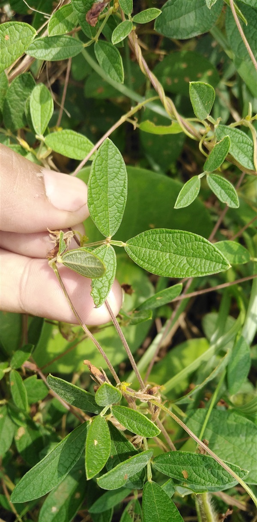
- the small green leaflet at x=175, y=253 to the spot at x=254, y=210 dist (centimetres): 9
- estimated depth of the small green leaflet at x=175, y=253 (centimetres): 18
- camera-to-spot at x=164, y=210 distance (centimetres): 26
- Euclidean the spot at x=4, y=41–the spot at x=34, y=282 (centimetres): 9
- the spot at x=34, y=282/the spot at x=254, y=210 farther from lens: spot at x=254, y=210
- the spot at x=4, y=41 depth (centimetres): 19
